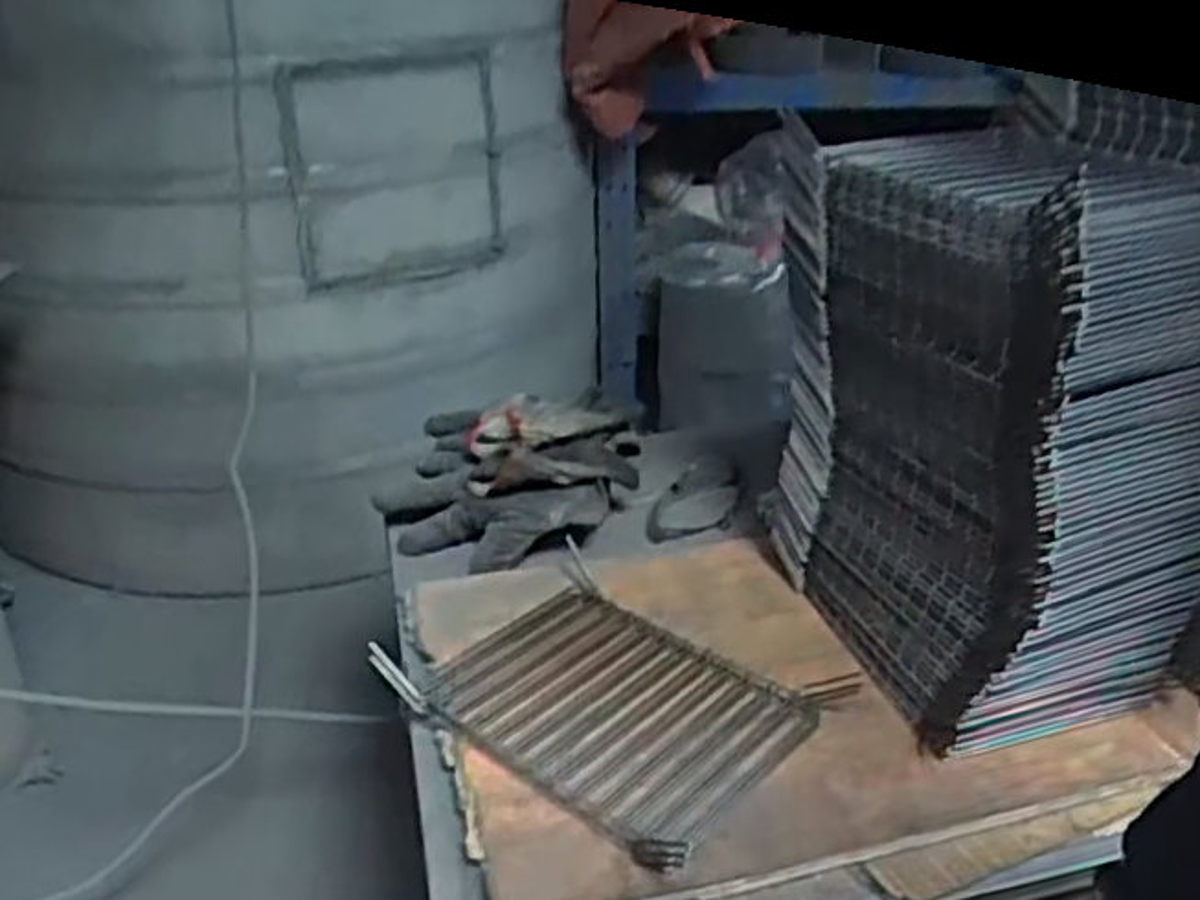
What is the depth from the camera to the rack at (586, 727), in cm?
79.9
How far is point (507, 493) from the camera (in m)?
0.98
